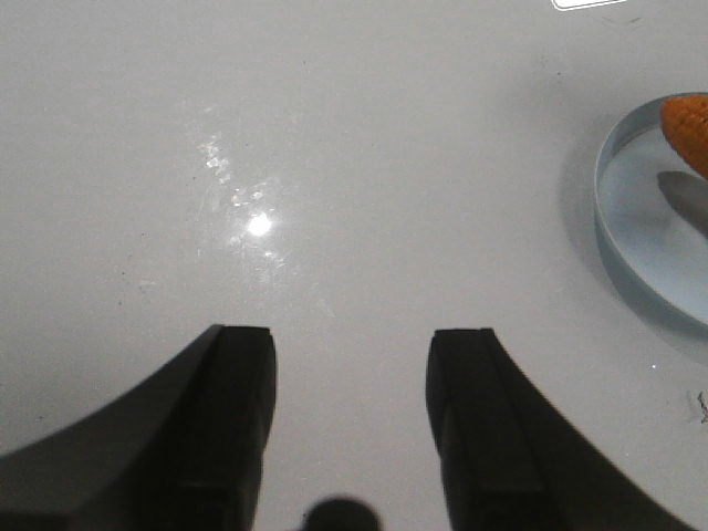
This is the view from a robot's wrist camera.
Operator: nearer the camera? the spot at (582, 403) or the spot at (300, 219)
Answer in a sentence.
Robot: The spot at (582, 403) is nearer the lens.
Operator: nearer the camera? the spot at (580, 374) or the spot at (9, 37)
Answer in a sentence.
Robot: The spot at (580, 374) is nearer the lens.
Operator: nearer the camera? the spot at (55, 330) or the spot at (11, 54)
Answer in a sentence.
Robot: The spot at (55, 330) is nearer the lens.
